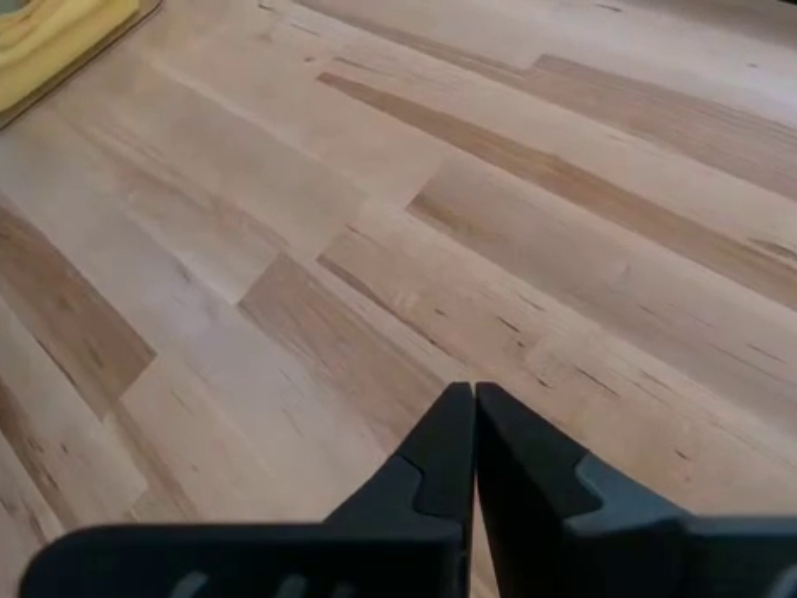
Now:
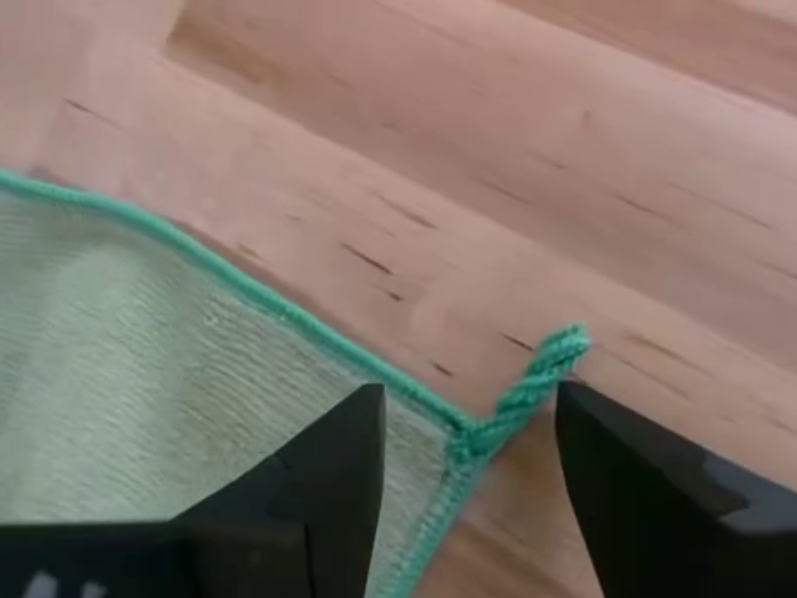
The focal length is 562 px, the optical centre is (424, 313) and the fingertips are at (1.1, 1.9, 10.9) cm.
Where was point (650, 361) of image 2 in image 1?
[653, 388]
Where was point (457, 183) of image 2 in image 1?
[559, 291]
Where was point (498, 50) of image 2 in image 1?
[586, 232]
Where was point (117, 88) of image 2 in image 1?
[377, 224]
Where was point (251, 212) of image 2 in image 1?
[445, 293]
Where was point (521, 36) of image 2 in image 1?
[598, 227]
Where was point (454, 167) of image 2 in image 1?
[558, 284]
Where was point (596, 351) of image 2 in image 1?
[625, 380]
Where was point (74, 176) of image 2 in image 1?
[345, 265]
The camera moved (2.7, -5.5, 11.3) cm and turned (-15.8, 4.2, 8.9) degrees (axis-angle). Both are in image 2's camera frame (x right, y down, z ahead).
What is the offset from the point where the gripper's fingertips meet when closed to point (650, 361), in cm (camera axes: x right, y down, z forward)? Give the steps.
Match in image 1: (653, 388)
Lens distortion: small
Corrected for the turn = (653, 388) rotated by (15.8, -4.2, -8.9) degrees = (605, 200)
Parallax in y = 200 - 361 = -161 px
Pixels from centre = 200 - 313 = -113 px
Depth = (focal length * move down - pixels from centre * move ahead) / parallax = (562 * (-5.5) - (-113) * 11.3) / (-161) = (-3091 - (-1276.9)) / (-161) = -1814.1 / (-161) = 11.3 cm
Right of the camera = (x - centre x) * depth / focal length = (650 - 424) * 11.3 / 562 = 4.5 cm
Down from the camera = (y - centre y) * depth / focal length = (361 - 313) * 11.3 / 562 = 1.0 cm
Offset = (right, down, depth) - fingertips = (4.5, 1.0, 11.3) - (1.1, 1.9, 10.9) = (3.4, -0.9, 0.4) cm
If I closed now, would that point be between the fingertips? maybe
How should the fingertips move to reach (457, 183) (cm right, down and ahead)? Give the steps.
Match in image 1: (559, 291)
Lens distortion: small
Corrected for the turn = (559, 291) rotated by (15.8, -4.2, -8.9) degrees = (505, 113)
Parallax in y = 113 - 183 = -70 px
Pixels from centre = 113 - 313 = -200 px
Depth = (focal length * move down - pixels from centre * move ahead) / parallax = (562 * (-5.5) - (-200) * 11.3) / (-70) = (-3091 - (-2260)) / (-70) = -831 / (-70) = 11.9 cm
Right of the camera = (x - centre x) * depth / focal length = (457 - 424) * 11.9 / 562 = 0.7 cm
Down from the camera = (y - centre y) * depth / focal length = (183 - 313) * 11.9 / 562 = -2.8 cm
Offset = (right, down, depth) - fingertips = (0.7, -2.8, 11.9) - (1.1, 1.9, 10.9) = (-0.4, -4.7, 1.0) cm
If I closed now, would that point be between the fingertips? no
